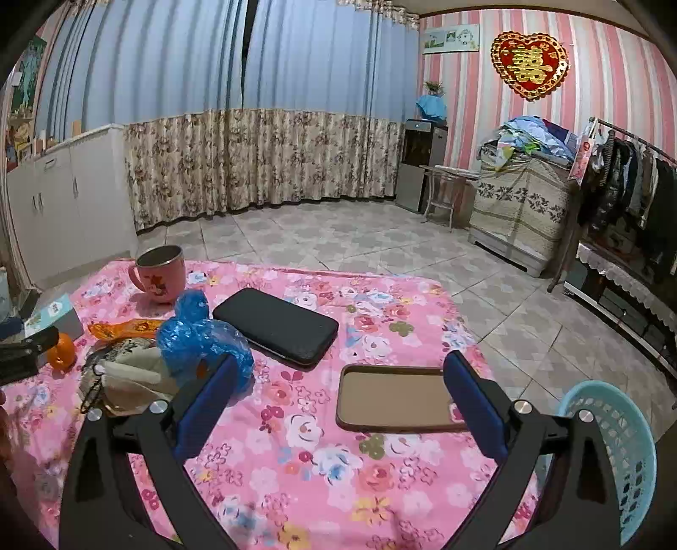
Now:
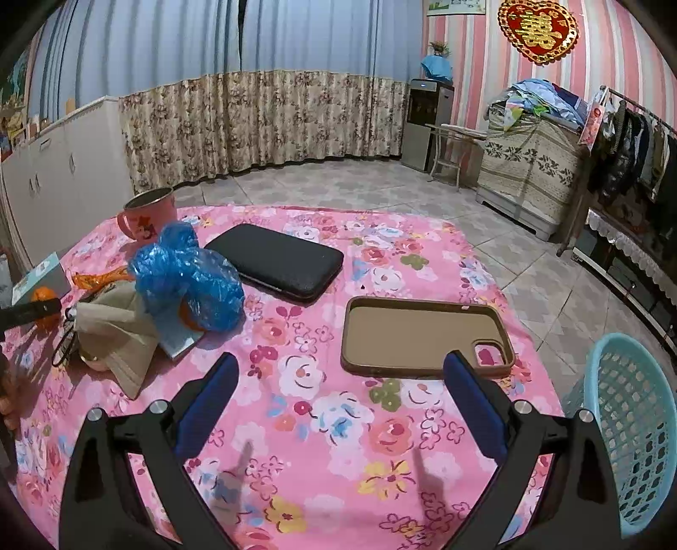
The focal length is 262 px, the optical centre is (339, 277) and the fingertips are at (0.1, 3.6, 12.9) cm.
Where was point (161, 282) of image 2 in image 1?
[185, 355]
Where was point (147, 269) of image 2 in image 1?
[174, 345]
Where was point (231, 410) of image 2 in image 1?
[247, 457]
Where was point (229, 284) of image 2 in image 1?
[242, 354]
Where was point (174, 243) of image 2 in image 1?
[191, 315]
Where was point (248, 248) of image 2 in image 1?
[254, 314]
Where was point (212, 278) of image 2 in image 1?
[227, 350]
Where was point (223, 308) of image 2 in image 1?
[237, 374]
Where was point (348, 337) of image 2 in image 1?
[342, 399]
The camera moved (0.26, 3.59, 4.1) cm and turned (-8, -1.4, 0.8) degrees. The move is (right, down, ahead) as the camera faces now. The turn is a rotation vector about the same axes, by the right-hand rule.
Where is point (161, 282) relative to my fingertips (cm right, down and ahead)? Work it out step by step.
Match in image 1: (185, 355)
Lens distortion: too large to triangulate
Depth by eye ≈ 15.3 cm
Right of the camera ≈ -12.6 cm
Down from the camera ≈ 0.4 cm
Offset = (right, down, depth) − fingertips = (-12.6, 0.4, 15.3) − (0.1, 3.6, 12.9) = (-12.7, -3.2, 2.4) cm
Would closing now pinch that exact spot? no
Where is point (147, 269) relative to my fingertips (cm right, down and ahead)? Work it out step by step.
Match in image 1: (174, 345)
Lens distortion: too large to triangulate
Depth by eye ≈ 14.6 cm
Right of the camera ≈ -13.5 cm
Down from the camera ≈ -0.6 cm
Offset = (right, down, depth) − fingertips = (-13.5, -0.6, 14.6) − (0.1, 3.6, 12.9) = (-13.6, -4.2, 1.7) cm
Would closing now pinch that exact spot? no
